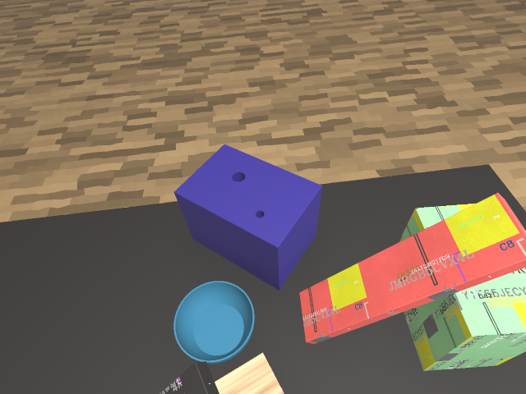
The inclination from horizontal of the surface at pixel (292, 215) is 1 deg.
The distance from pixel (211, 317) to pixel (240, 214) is 9.5 centimetres.
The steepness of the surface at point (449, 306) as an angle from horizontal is 90 deg.
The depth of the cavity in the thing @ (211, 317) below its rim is 2.4 centimetres.
